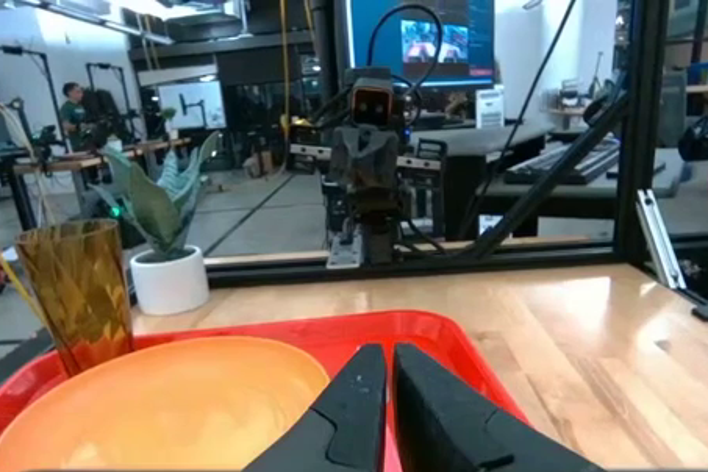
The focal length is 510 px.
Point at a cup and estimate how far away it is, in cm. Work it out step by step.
Position in the image: (71, 250)
Edges: (62, 225), (114, 357)
Size in pixels = sqrt((114 - 62)^2 + (357 - 225)^2) = 142 px
Real size: about 13.6 cm
Depth = focal length * real size / size in pixels = 510 * 13.6 / 142 = 48.8 cm
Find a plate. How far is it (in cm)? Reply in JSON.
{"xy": [186, 405], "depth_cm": 46.3}
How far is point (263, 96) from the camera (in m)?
5.252
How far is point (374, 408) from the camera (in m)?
0.075
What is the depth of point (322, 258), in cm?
83.0
